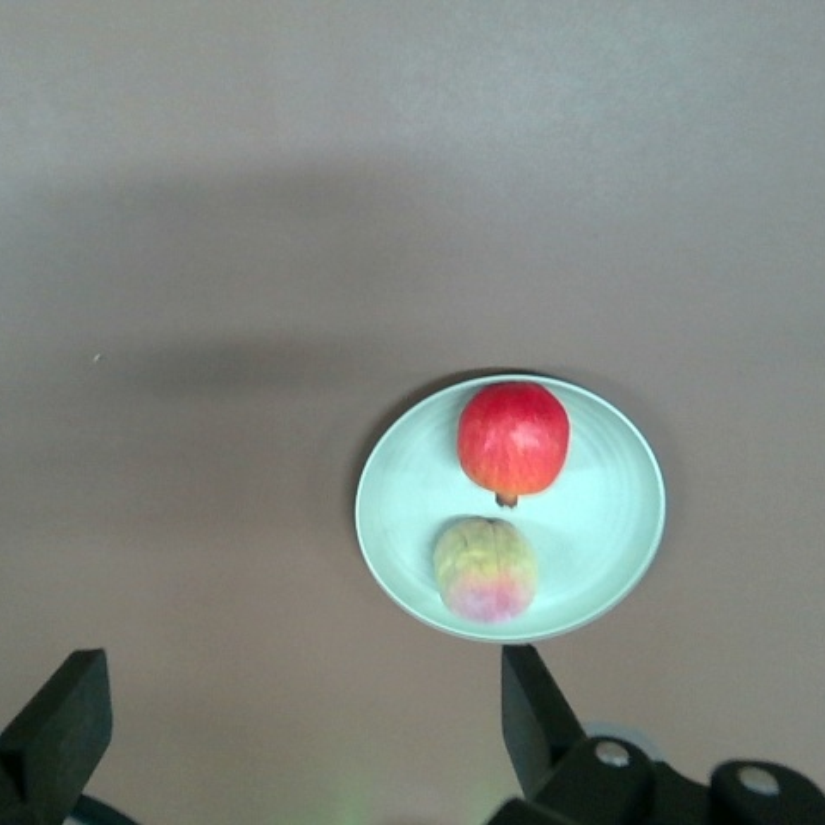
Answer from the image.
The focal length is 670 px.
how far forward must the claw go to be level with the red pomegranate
Looking down the gripper's axis, the fingertips are behind the red pomegranate by 26 cm.
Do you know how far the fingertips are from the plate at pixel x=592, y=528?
The straight-line distance between the gripper tips and the plate is 40 cm.
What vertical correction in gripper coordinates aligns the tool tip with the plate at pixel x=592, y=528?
The up/down offset of the plate at pixel x=592, y=528 from the tool axis, in the gripper's own frame, is 7 cm down.
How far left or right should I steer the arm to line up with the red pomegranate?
The arm's lateral step to align the jaws with the red pomegranate is 12 cm right.
